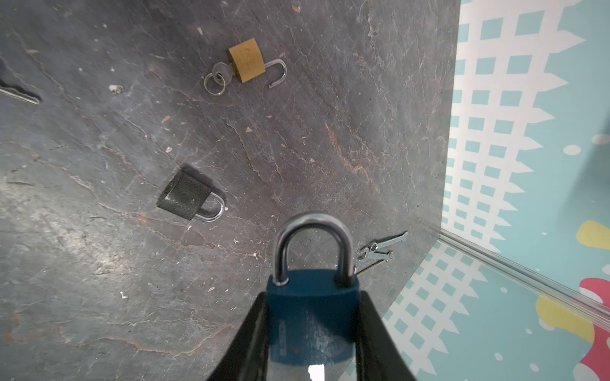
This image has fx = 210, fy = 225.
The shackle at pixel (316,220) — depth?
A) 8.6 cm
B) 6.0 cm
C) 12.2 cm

A)

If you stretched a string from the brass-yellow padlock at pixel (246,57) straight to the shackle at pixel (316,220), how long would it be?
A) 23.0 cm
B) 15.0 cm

B)

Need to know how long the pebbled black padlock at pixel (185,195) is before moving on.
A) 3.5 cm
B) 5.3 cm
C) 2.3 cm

B)

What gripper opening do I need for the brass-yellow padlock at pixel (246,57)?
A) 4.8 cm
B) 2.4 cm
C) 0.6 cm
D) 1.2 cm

B)

